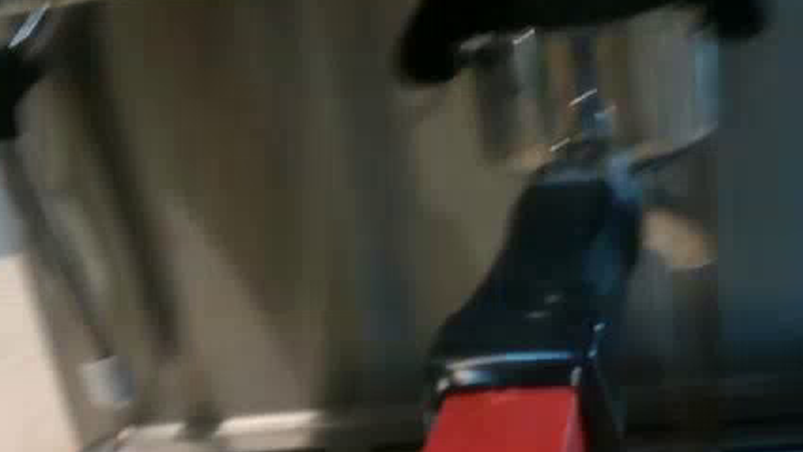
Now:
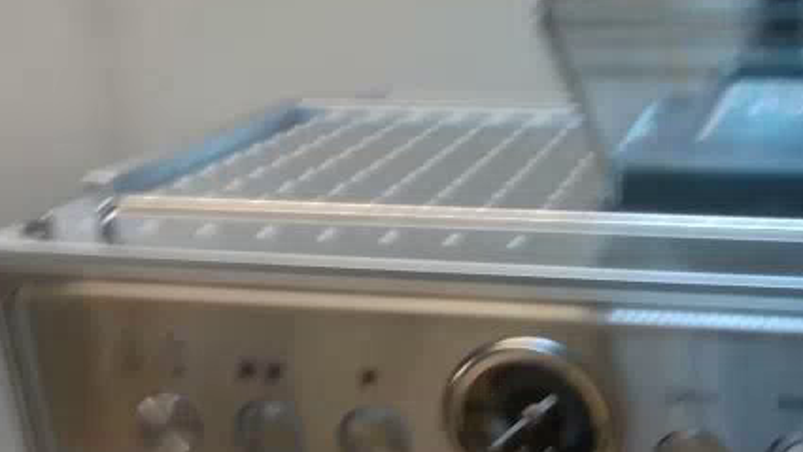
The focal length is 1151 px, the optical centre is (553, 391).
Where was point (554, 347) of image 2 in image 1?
out of view
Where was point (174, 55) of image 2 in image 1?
out of view
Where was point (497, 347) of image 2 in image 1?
out of view
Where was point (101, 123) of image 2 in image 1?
out of view
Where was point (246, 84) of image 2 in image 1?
out of view
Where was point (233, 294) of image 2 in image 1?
out of view
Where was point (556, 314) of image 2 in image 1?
out of view
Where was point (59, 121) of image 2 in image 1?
out of view
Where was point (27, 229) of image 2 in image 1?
out of view
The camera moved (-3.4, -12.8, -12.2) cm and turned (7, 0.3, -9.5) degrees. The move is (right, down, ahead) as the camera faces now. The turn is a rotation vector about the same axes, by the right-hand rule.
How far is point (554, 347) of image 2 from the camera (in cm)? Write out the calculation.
Match in image 1: out of view, so can't triangulate
Depth by eye ≈ 28.9 cm
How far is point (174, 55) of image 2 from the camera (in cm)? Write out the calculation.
Match in image 1: out of view, so can't triangulate
Depth by eye ≈ 114.3 cm
